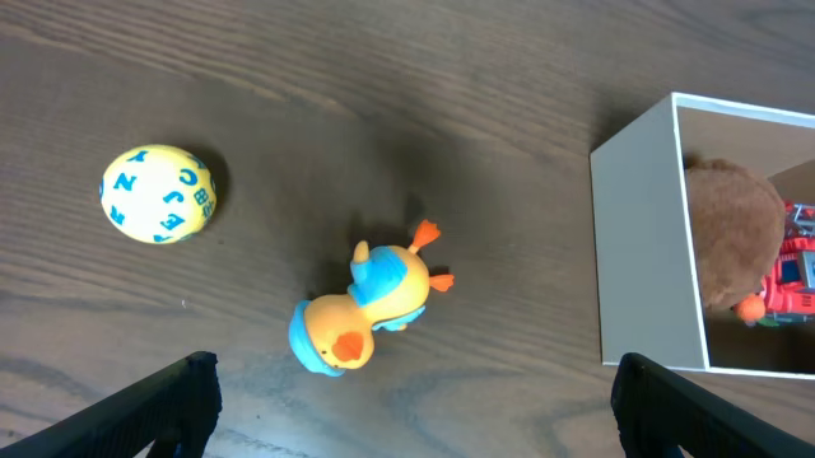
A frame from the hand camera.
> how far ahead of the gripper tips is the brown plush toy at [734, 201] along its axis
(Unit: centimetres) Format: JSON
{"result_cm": 20.1}
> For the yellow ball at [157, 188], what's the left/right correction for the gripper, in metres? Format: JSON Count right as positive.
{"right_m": -0.153}
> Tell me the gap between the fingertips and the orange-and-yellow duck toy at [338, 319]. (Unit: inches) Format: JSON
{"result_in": 6.7}
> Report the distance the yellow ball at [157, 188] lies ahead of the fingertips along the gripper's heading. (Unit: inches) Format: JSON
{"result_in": 6.4}
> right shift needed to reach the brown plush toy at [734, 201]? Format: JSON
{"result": true}
